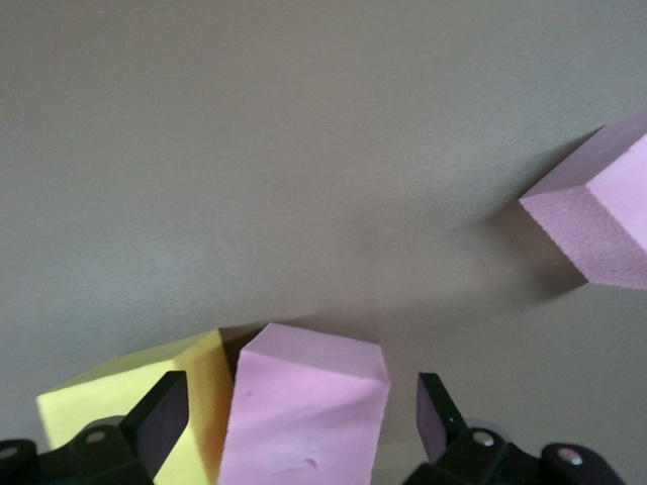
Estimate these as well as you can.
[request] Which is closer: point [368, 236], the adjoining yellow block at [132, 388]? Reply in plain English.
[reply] The closer one is the adjoining yellow block at [132, 388].
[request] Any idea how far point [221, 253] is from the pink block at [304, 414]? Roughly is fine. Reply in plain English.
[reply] Roughly 102mm in a straight line.
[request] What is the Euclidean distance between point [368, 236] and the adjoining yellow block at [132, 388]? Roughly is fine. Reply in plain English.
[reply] That's roughly 134mm.
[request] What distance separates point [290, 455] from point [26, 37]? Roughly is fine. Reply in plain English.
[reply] Best guess: 267mm.
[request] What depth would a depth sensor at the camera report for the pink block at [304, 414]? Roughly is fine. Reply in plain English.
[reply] Roughly 159mm from the viewpoint.
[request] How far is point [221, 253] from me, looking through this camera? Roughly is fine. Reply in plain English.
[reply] Estimated at 221mm.
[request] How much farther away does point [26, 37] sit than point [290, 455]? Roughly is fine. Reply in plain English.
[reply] Estimated 65mm.
